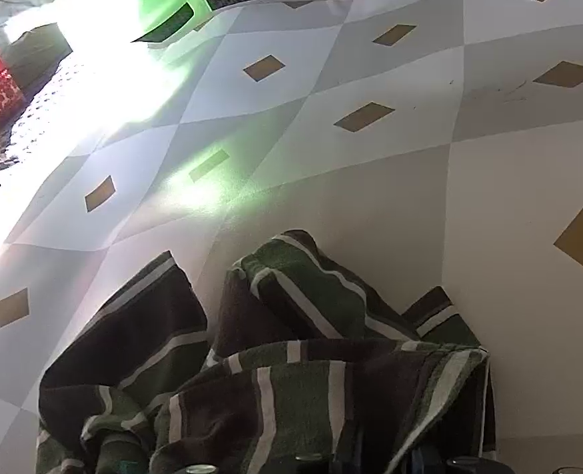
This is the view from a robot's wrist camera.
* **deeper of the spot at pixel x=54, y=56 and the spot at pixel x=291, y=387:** spot at pixel x=54, y=56
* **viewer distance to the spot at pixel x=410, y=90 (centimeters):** 42
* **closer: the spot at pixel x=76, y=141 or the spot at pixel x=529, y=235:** spot at pixel x=529, y=235
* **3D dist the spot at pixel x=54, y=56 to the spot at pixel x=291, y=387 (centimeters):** 132
